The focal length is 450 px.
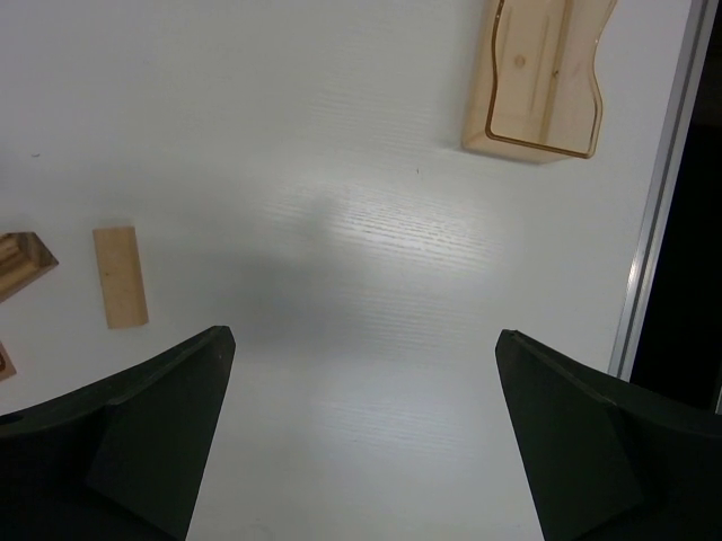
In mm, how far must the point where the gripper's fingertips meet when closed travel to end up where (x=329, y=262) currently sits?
211

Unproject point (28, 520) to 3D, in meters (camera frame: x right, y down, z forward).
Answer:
(-0.049, 0.035, 0.063)

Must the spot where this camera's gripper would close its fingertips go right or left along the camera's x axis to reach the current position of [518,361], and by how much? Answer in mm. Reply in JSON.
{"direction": "right", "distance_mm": 46}

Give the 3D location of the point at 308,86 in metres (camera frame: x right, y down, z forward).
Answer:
(-0.046, -0.145, 0.337)

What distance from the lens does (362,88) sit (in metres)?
0.342

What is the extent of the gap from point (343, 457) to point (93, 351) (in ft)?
0.714

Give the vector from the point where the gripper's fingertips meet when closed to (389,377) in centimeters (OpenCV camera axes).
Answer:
(2.0, 6.3, 22.3)

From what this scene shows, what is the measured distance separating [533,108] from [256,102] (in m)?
0.220

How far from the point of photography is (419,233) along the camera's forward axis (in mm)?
361

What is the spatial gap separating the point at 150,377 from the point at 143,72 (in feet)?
1.001

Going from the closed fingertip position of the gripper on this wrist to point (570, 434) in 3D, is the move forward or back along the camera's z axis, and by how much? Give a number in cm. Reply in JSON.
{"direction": "back", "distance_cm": 5.3}

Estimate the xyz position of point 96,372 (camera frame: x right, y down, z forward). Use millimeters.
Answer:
(-213, 76, 344)

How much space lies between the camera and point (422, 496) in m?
0.389

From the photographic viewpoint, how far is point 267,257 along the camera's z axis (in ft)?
1.145

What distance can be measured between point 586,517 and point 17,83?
41.5cm

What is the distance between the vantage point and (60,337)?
0.337 meters

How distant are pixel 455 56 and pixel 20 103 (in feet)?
1.060

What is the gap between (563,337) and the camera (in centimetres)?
38.7

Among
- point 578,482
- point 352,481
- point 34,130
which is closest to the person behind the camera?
point 578,482

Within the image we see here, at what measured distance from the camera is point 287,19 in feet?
1.081

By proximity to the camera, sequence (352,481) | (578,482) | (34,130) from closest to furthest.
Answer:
(578,482)
(34,130)
(352,481)

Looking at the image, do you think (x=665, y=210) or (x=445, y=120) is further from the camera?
(x=665, y=210)

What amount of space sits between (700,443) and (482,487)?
0.380 meters

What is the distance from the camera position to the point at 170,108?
12.89 inches

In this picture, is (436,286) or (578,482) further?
(436,286)

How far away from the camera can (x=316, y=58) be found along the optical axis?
1.100ft

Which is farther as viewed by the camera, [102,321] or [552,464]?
[102,321]
